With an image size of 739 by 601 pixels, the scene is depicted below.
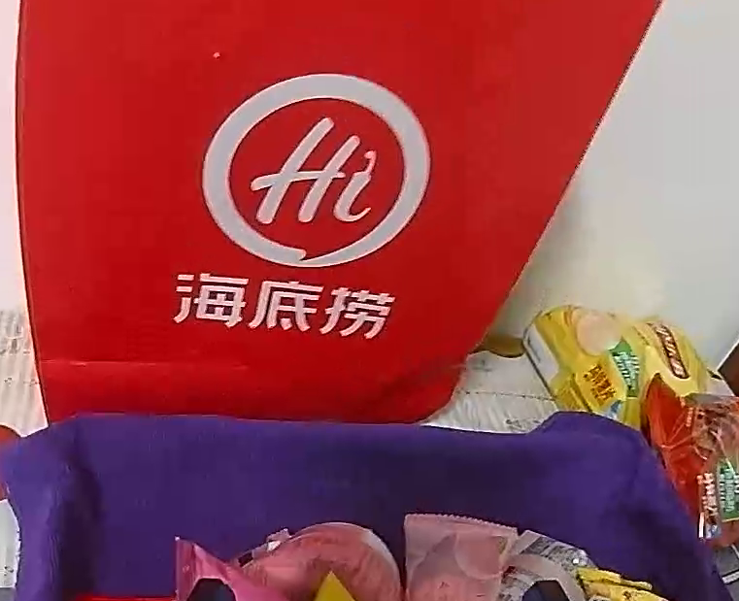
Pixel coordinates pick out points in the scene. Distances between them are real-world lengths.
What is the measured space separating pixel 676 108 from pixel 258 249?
332 mm

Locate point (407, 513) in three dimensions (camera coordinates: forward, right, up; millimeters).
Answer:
(282, 19, -105)

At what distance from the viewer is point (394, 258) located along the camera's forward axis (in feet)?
0.828

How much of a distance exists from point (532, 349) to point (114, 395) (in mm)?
298

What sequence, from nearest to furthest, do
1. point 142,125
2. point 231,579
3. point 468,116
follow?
point 231,579
point 142,125
point 468,116

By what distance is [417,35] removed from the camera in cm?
19.1

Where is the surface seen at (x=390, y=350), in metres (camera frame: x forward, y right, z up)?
(0.288, 0.010, -0.024)

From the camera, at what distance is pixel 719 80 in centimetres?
37.6

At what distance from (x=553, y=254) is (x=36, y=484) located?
15.01 inches

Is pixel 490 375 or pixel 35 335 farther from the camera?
pixel 490 375

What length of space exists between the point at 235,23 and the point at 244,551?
20.9cm

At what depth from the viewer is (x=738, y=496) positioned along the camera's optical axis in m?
0.330

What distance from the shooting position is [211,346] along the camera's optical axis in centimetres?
26.3

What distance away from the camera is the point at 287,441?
26.9 cm

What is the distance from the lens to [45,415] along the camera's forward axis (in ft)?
0.915

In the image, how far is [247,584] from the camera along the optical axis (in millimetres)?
167

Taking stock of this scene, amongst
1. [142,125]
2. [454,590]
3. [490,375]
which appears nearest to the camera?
[142,125]

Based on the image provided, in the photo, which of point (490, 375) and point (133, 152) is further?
point (490, 375)

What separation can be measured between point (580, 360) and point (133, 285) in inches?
11.63

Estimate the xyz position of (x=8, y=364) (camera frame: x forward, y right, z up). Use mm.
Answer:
(297, -207, -26)

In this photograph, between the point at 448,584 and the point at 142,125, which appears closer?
the point at 142,125

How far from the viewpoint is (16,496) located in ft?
0.685

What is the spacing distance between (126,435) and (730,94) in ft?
1.540
